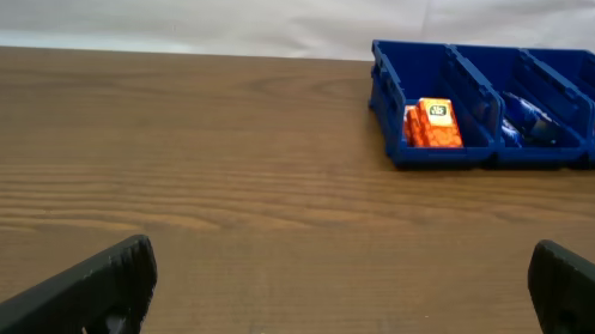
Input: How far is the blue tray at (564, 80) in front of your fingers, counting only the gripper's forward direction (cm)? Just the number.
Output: 34
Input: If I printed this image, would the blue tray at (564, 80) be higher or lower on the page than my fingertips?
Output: higher
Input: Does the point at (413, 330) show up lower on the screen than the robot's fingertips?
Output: yes
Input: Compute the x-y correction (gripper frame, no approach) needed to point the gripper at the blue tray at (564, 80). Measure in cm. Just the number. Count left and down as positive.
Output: (-23, 8)
